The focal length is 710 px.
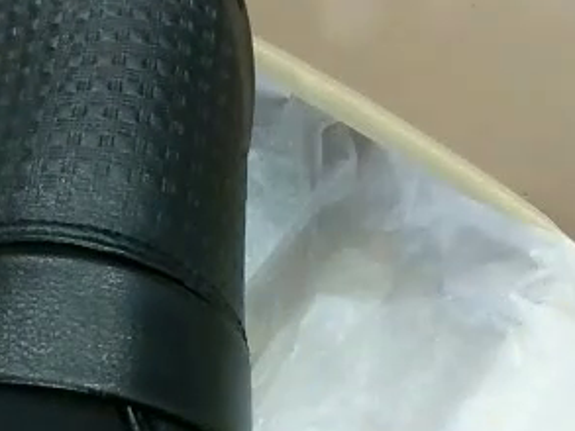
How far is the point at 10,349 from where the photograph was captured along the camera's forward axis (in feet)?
0.30

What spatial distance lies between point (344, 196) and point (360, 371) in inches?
3.28

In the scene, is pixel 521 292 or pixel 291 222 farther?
pixel 291 222

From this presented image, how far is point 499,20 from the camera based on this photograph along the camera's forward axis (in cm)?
34.6

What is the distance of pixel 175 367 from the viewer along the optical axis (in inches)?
4.05

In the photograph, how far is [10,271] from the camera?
9.9cm

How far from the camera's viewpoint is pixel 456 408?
0.26 meters

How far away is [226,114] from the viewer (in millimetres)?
131

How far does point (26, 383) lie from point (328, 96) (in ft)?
0.59

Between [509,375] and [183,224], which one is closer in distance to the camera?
[183,224]

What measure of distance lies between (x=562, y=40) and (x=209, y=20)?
0.882 feet

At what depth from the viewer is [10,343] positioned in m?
0.09

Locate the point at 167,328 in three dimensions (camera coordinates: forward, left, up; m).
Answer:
(0.105, 0.018, -0.017)

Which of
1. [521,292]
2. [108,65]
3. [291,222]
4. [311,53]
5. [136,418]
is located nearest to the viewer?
[136,418]

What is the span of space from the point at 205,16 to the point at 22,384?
0.08m

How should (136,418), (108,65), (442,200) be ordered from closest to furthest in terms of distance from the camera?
(136,418) < (108,65) < (442,200)

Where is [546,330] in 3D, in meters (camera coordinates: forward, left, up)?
(0.248, -0.096, -0.039)

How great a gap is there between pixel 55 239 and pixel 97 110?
2.4cm

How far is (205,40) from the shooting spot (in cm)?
12.9

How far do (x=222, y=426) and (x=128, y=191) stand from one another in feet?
0.13

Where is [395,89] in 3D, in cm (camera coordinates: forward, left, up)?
(35.8, -5.6, 6.5)

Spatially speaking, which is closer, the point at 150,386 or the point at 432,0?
the point at 150,386

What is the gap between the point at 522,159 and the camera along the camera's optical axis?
0.35 metres
